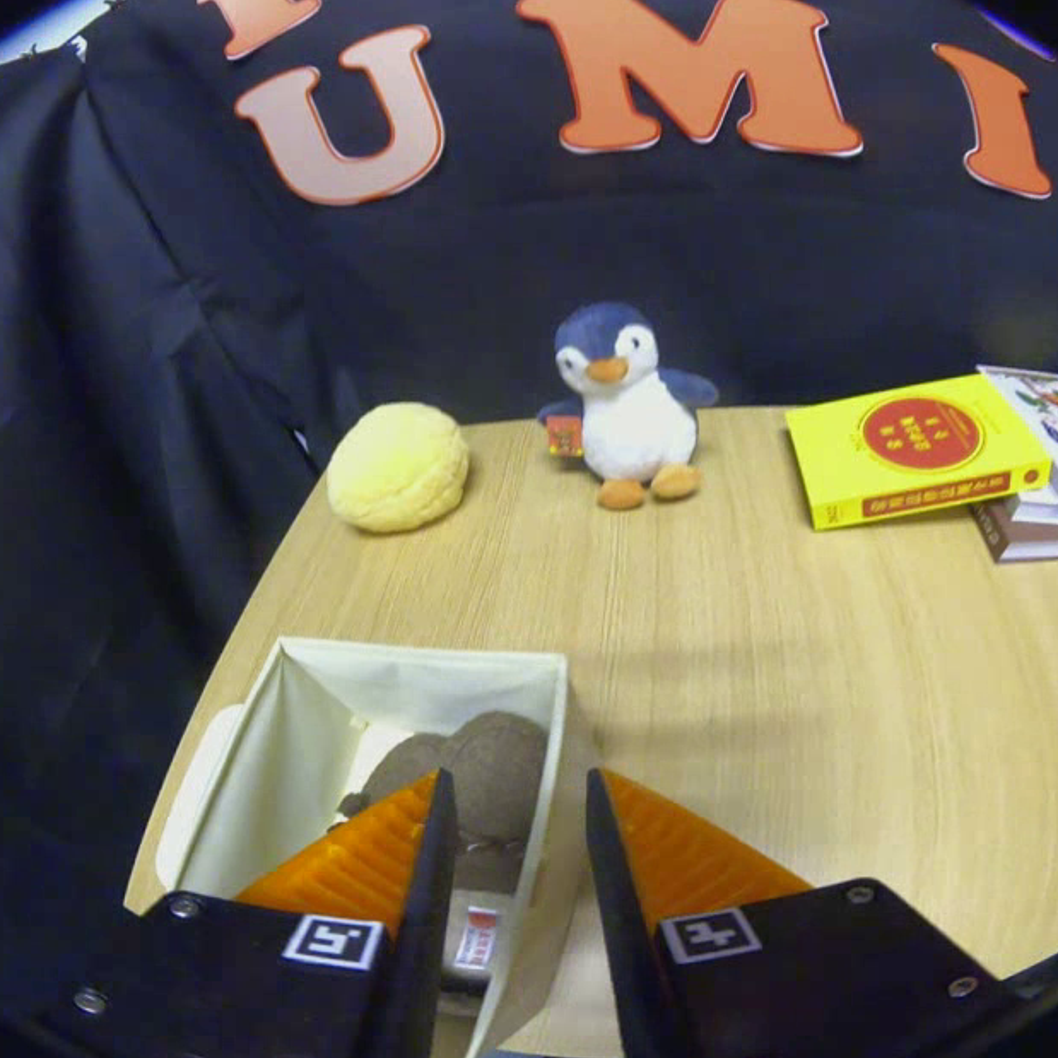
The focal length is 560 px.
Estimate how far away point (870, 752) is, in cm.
33.1
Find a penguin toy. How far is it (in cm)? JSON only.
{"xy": [624, 411], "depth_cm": 50.8}
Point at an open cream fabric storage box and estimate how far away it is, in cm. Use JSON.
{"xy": [308, 718], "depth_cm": 36.2}
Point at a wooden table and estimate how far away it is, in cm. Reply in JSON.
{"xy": [855, 718], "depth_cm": 35.4}
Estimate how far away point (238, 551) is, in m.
1.005
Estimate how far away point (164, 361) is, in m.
0.770
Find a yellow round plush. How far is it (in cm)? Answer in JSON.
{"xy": [399, 465], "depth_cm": 56.0}
